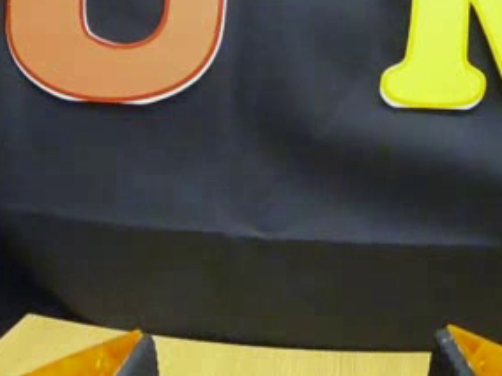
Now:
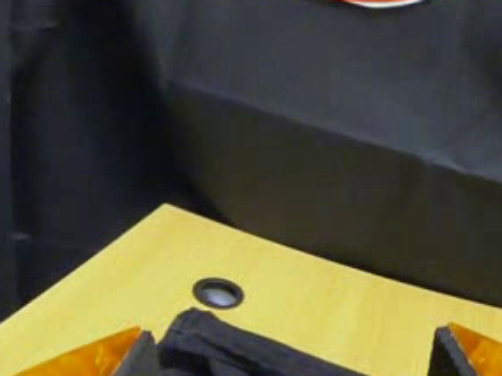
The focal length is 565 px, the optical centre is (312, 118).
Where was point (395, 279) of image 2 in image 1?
[248, 345]
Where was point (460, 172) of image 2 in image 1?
[269, 238]
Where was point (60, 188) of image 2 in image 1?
out of view
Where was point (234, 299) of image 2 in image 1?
out of view
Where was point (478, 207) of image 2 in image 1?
[299, 267]
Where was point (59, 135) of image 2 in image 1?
out of view
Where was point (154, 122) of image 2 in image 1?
out of view
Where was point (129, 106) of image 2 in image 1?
out of view
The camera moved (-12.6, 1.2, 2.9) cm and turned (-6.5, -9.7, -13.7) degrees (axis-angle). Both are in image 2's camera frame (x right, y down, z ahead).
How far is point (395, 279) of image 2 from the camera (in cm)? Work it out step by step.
In image 1: (248, 345)
Lens distortion: too large to triangulate
Estimated depth ~ 64.3 cm
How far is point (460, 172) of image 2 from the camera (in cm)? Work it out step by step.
In image 1: (269, 238)
Lens distortion: too large to triangulate
Estimated depth ~ 57.9 cm
